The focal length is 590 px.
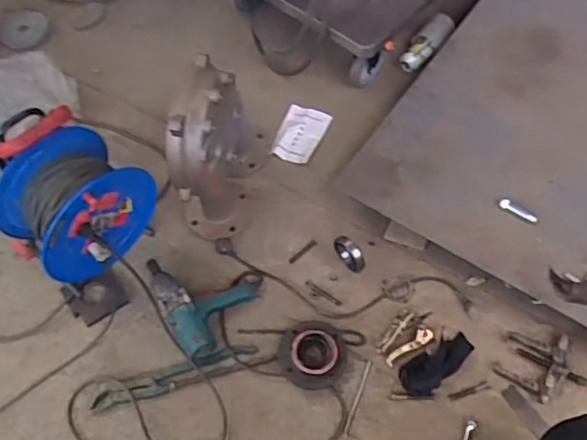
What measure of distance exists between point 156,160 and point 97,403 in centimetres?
69.4

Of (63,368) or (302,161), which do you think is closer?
(63,368)

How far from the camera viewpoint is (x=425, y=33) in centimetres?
168.7

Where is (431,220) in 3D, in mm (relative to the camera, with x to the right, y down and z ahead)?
(322, 2, 1379)

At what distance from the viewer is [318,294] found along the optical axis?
140.0cm

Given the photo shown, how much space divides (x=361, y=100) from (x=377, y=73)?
0.129 meters

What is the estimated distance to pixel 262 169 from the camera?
5.105ft

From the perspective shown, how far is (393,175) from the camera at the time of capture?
4.742ft

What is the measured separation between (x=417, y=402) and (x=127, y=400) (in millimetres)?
629

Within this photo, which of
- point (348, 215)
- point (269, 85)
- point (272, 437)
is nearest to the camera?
point (272, 437)

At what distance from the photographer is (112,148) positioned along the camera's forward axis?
1.665 metres

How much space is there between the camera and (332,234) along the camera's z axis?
1.484 m

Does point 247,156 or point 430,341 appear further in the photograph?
point 247,156

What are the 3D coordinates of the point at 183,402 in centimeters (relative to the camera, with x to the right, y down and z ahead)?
(-23.9, 39.8, 128.0)

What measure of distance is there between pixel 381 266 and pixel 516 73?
665mm

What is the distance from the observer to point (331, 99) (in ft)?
5.523

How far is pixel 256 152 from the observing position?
154.7 centimetres

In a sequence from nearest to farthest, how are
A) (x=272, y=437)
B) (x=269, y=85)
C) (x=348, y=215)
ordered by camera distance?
1. (x=272, y=437)
2. (x=348, y=215)
3. (x=269, y=85)

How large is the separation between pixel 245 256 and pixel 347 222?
27.6 centimetres

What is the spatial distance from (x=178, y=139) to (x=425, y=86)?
0.719 meters

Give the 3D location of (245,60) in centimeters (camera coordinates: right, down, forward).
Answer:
(-14.3, -47.7, 176.4)

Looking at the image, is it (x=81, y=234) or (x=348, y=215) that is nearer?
(x=81, y=234)

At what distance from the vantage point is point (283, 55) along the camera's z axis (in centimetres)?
168.8
